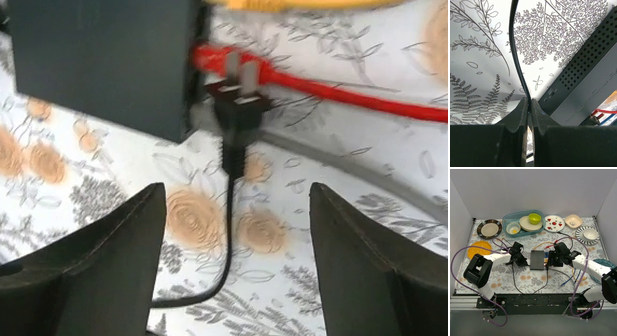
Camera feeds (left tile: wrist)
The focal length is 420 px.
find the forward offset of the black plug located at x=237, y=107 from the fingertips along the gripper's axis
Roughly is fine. Close to 4 cm.
